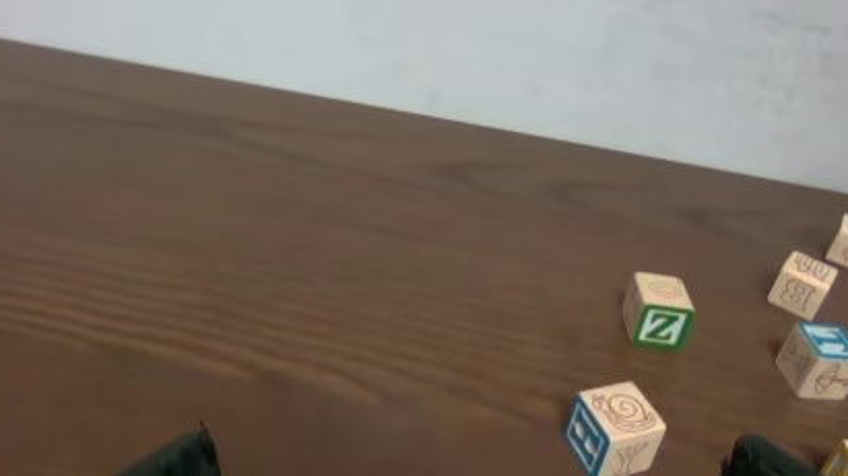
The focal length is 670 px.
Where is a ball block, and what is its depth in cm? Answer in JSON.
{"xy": [805, 281], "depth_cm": 42.1}
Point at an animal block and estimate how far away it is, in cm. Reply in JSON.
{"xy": [659, 303], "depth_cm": 36.8}
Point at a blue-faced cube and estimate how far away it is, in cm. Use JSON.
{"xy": [824, 357], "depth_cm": 35.1}
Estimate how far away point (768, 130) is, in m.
0.584
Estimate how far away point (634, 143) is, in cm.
59.9
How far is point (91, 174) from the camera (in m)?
0.437
